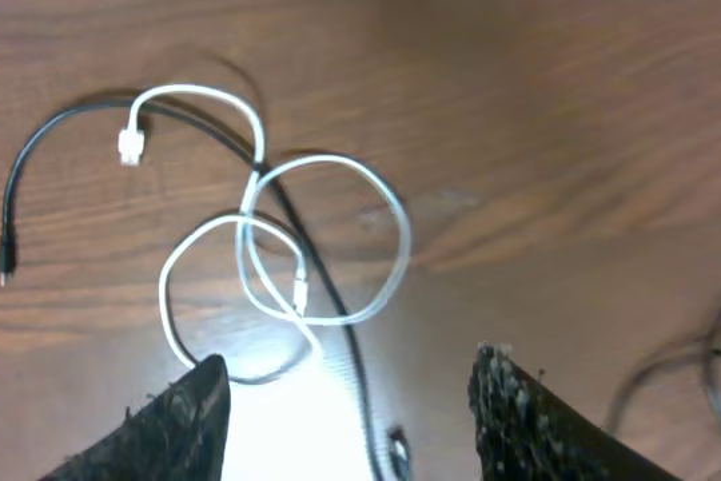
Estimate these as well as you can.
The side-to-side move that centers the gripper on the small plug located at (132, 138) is 13.8 cm to the left.
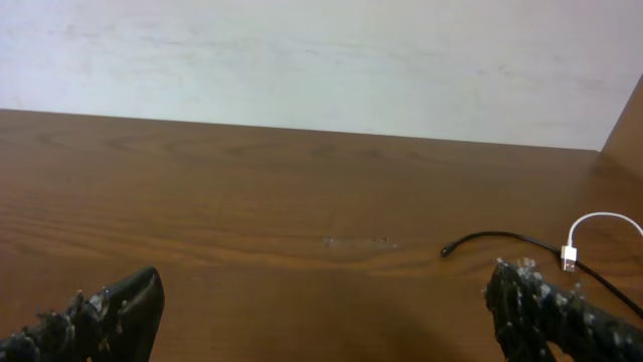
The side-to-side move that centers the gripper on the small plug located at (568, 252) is 26.9 cm to the right.
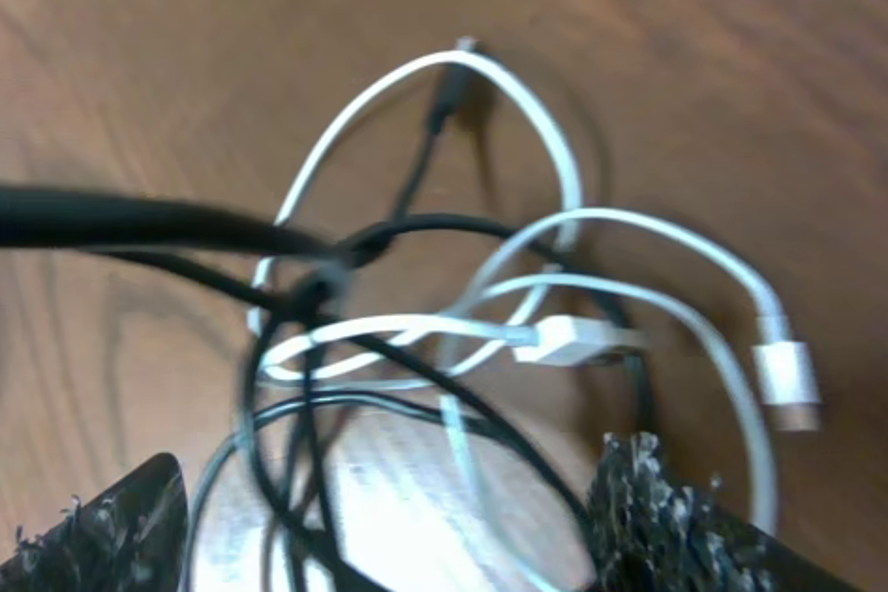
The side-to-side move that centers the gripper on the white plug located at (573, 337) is 5.6 cm to the right.
